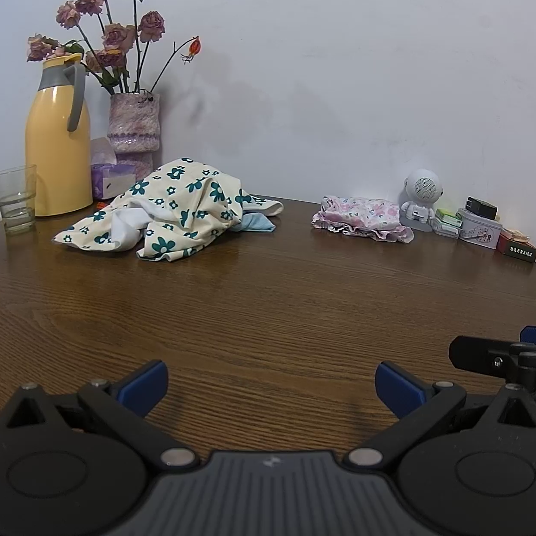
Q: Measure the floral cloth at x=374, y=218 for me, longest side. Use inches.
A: Around 5.7 inches
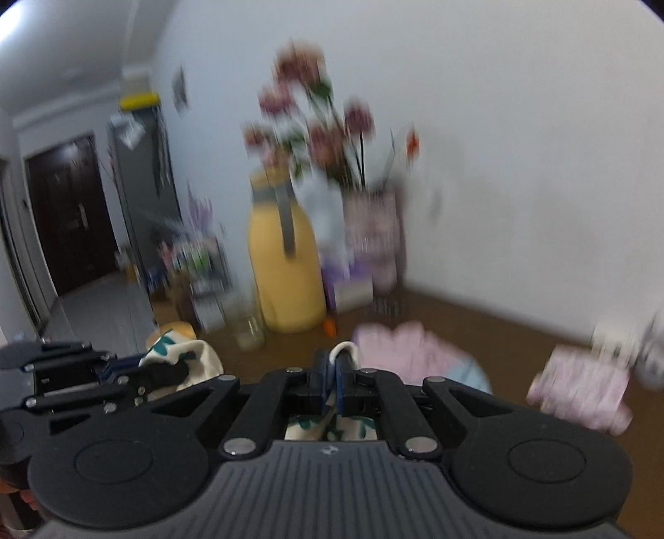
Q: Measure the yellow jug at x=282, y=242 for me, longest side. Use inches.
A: Around 13.0 inches
